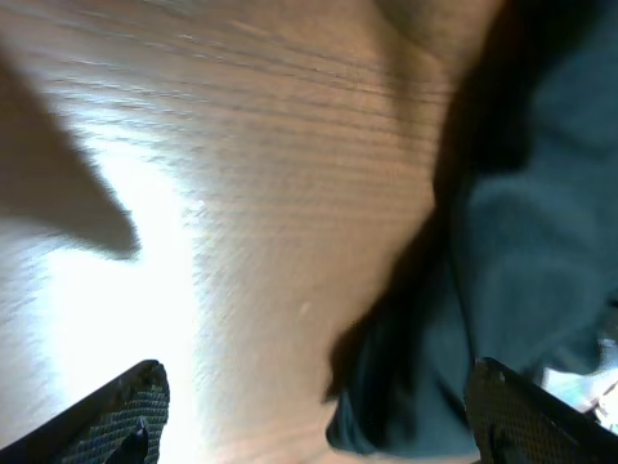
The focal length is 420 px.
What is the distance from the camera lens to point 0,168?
0.078 m

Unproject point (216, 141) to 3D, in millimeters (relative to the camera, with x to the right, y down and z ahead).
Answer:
(-20, -20, 93)

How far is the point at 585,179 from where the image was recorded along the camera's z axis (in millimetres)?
149

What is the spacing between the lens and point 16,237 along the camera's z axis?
0.087 metres

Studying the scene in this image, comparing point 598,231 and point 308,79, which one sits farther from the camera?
point 598,231

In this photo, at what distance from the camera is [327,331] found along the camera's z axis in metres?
0.161

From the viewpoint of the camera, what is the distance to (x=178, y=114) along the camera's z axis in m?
0.085

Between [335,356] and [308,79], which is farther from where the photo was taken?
[335,356]

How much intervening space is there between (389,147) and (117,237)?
0.241 feet

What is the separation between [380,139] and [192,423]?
12.6 centimetres

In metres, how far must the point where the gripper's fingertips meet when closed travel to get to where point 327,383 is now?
0.099

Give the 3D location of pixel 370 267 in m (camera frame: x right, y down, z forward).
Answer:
(0.022, 0.012, 0.147)

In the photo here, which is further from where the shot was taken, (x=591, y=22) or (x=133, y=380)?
(x=591, y=22)

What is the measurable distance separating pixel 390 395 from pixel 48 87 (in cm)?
15.8

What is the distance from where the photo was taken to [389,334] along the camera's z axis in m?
0.170

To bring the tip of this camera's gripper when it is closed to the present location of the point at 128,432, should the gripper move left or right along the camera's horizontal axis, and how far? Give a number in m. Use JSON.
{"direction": "left", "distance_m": 0.035}

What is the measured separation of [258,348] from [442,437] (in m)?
0.089

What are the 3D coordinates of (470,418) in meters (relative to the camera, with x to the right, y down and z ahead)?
(0.037, 0.043, 0.094)

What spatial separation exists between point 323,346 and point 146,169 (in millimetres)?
105

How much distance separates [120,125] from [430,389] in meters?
0.146

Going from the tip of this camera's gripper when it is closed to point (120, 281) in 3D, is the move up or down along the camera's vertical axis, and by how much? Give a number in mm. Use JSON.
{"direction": "up", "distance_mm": 22}

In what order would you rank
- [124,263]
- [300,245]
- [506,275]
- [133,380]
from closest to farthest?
1. [133,380]
2. [124,263]
3. [300,245]
4. [506,275]

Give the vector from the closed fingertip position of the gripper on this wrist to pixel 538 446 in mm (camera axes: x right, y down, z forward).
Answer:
(36, 1, -28)

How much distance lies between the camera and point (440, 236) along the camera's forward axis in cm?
15.5

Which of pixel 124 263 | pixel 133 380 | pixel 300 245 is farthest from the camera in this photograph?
pixel 300 245

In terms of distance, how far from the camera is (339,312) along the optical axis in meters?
0.156

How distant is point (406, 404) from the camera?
0.553 feet
